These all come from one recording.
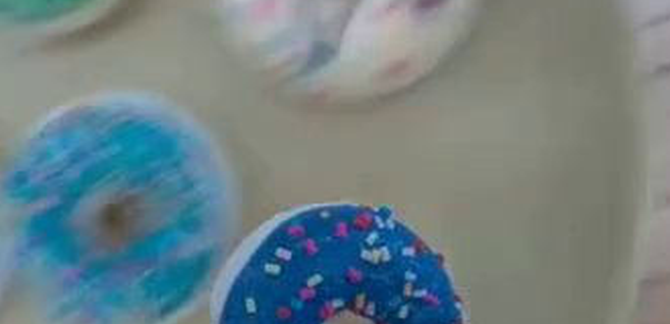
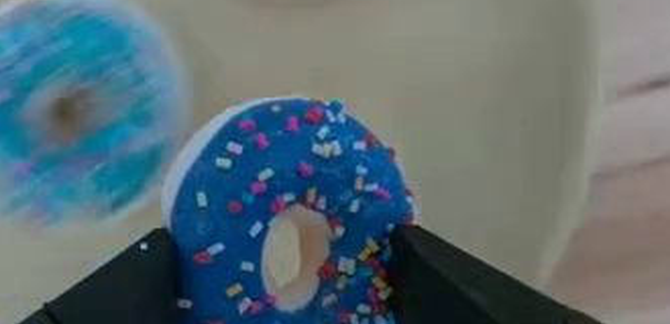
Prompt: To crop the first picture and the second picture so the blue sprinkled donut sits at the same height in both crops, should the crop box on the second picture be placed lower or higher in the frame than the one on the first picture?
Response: higher

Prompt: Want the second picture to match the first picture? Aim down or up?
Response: up

